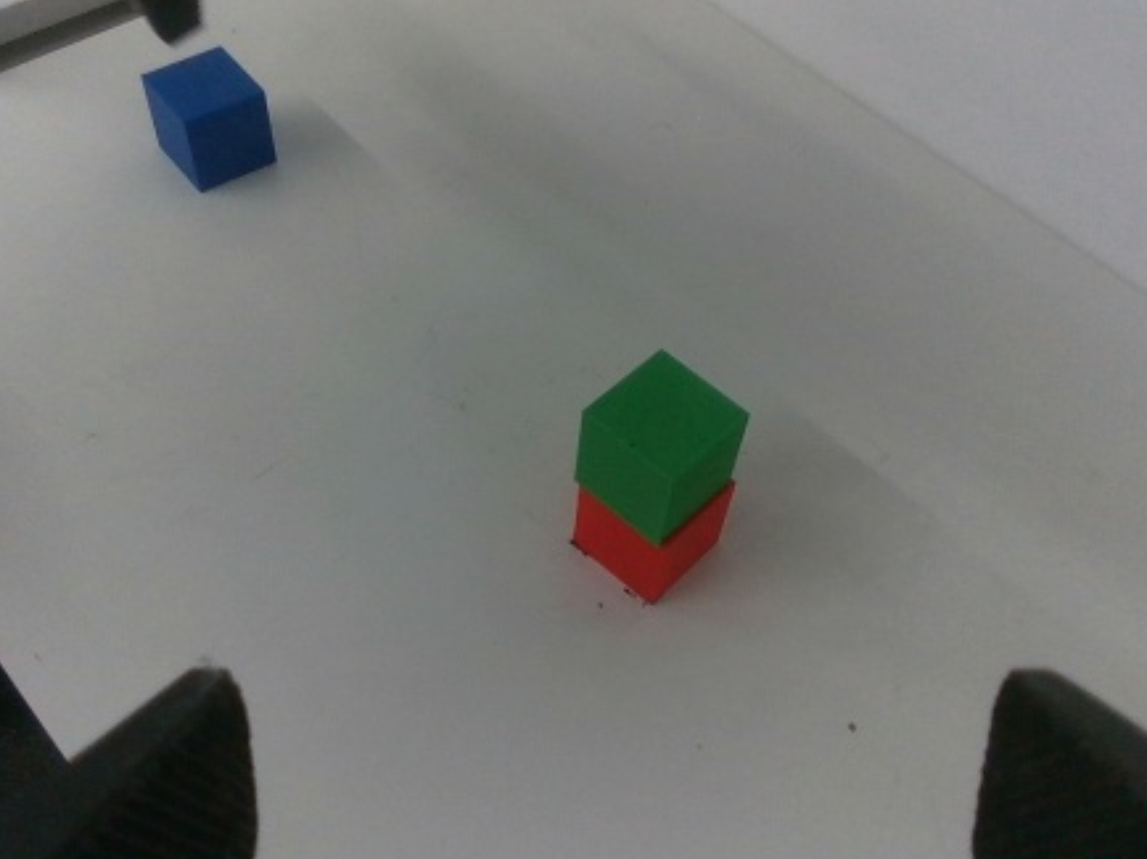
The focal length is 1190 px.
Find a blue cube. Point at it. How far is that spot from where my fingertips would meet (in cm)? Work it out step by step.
Where the fingertips would meet: pixel (619, 760), depth ~ 11.9 cm
Blue cube: pixel (210, 104), depth ~ 64.9 cm
Ahead = object depth - fingertip depth = 64.9 - 11.9 = 53.0 cm
Right of the fingertips ~ -19.2 cm
Down from the fingertips ~ -21.4 cm
Total distance = sqrt(ahead**2 + right**2 + down**2) = sqrt(53.0**2 + (-19.2)**2 + (-21.4)**2) = 60.3 cm
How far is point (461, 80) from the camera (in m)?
0.746
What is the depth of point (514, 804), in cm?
48.9
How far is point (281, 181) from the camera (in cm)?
68.7
